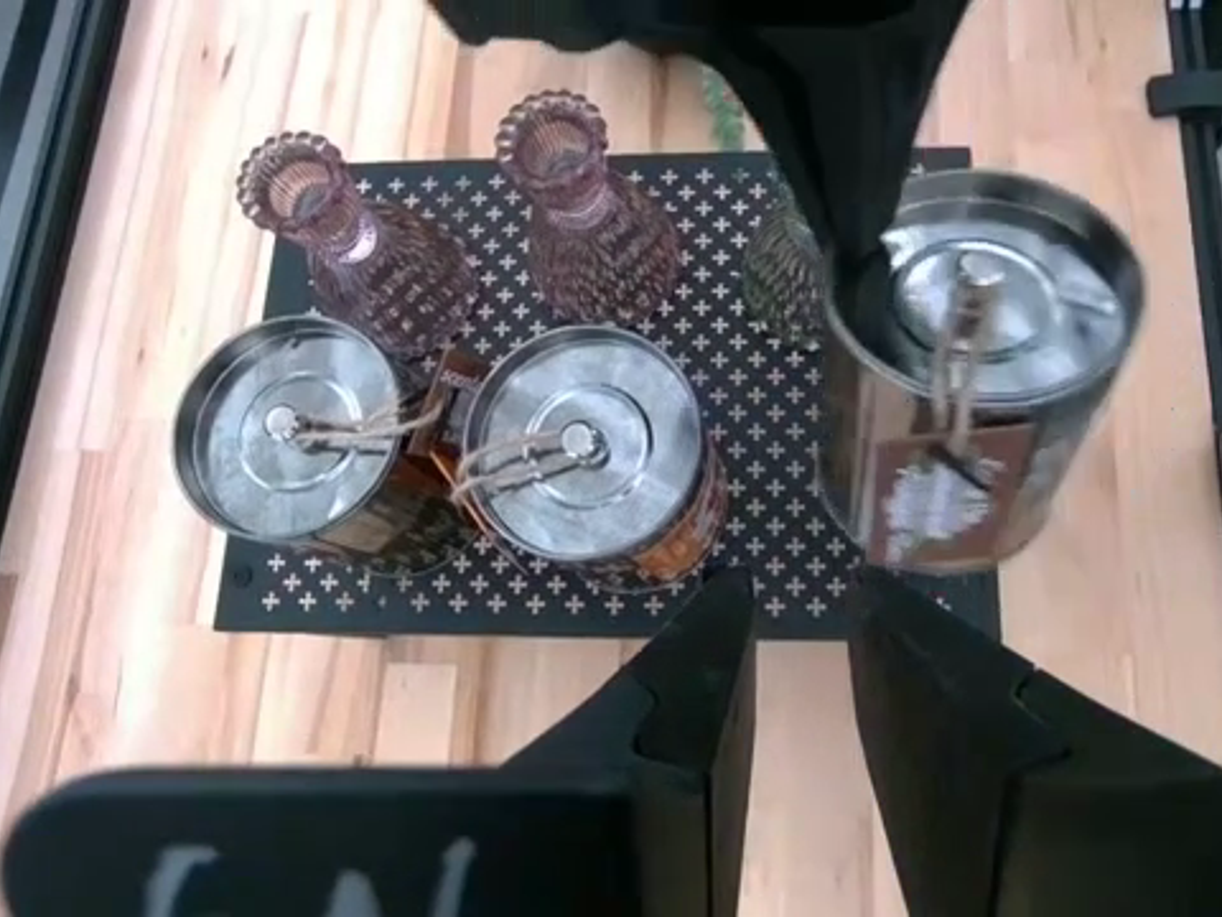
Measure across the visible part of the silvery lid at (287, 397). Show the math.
True size ≈ 7.4 cm
Edges: (287, 319), (287, 538)
Size in the image = 538 − 319 = 219 px
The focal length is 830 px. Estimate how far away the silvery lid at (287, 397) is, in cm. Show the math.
Distance = focal length × true size ÷ size in the image = 830 × 7.4 ÷ 219 = 28.0 cm
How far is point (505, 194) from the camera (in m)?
0.379
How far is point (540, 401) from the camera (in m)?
0.266
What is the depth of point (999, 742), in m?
0.062
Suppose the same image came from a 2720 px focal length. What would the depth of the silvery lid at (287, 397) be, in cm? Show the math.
Distance = focal length × true size ÷ size in the image = 2720 × 7.4 ÷ 219 = 91.9 cm
